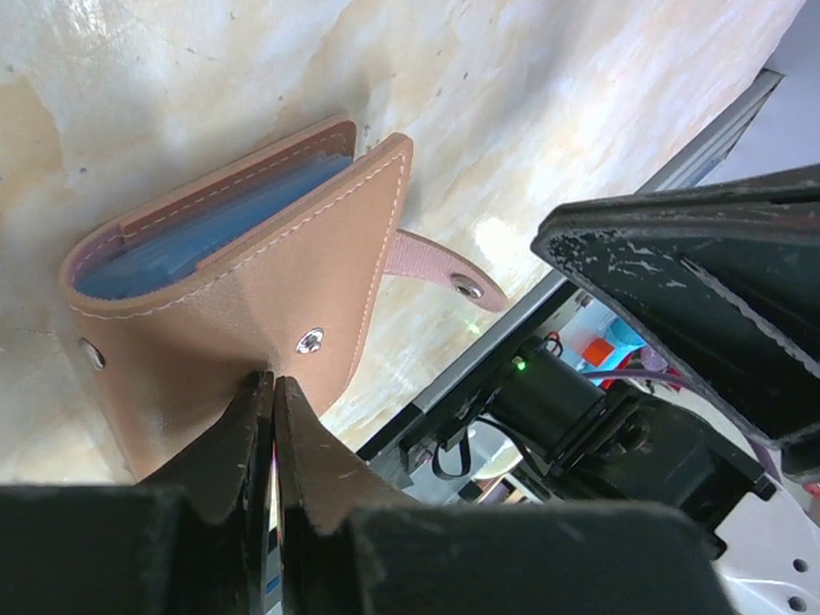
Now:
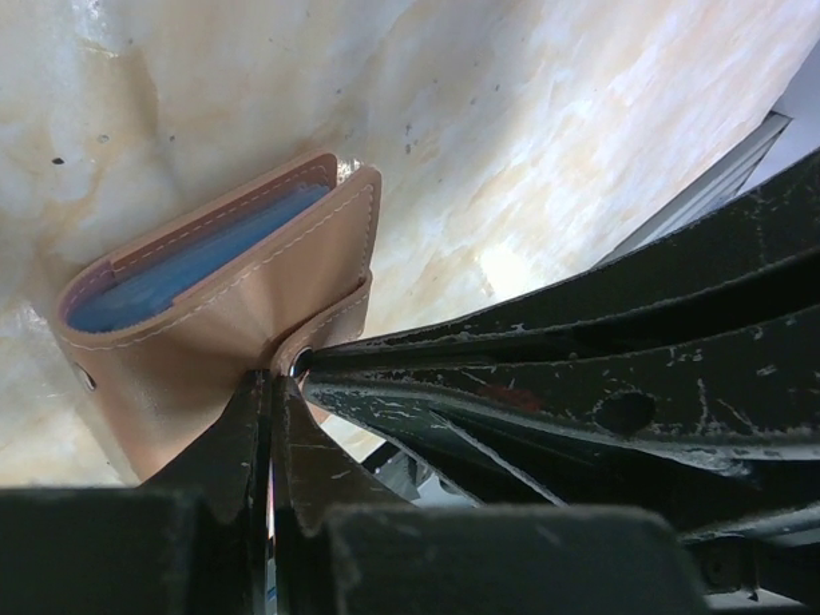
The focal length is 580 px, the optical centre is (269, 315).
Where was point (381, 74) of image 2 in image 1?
[329, 74]
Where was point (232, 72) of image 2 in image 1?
[146, 90]
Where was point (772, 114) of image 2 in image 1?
[764, 71]
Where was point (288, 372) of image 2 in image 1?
moved
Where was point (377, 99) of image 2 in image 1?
[327, 101]
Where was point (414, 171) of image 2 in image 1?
hidden
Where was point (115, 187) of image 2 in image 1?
[21, 231]
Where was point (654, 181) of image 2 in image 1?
[643, 152]
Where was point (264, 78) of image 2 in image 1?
[187, 92]
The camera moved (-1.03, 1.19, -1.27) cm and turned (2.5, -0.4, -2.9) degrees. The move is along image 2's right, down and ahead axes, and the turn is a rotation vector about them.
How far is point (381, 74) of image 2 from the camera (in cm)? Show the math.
Same point in image 1: (329, 74)
Lens distortion: small
With the camera's turn undone = (329, 74) rotated by (-2.5, 0.4, 2.9) degrees = (343, 106)
Disparity in x = 343 - 381 = -38 px
Pixels from centre = 343 - 269 = 74 px
Depth = (focal length * move right - pixels from centre * move ahead) / disparity = (580 * (-1.03) - 74 * (-1.27)) / (-38) = (-597.4 - (-93.98)) / (-38) = -503.42 / (-38) = 13.2 cm
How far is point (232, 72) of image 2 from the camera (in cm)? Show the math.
Same point in image 1: (146, 90)
Lens distortion: small
With the camera's turn undone = (146, 90) rotated by (-2.5, 0.4, 2.9) degrees = (163, 113)
Disparity in x = 163 - 232 = -69 px
Pixels from centre = 163 - 269 = -106 px
Depth = (focal length * move right - pixels from centre * move ahead) / disparity = (580 * (-1.03) - (-106) * (-1.27)) / (-69) = (-597.4 - 134.62) / (-69) = -732.02 / (-69) = 10.6 cm
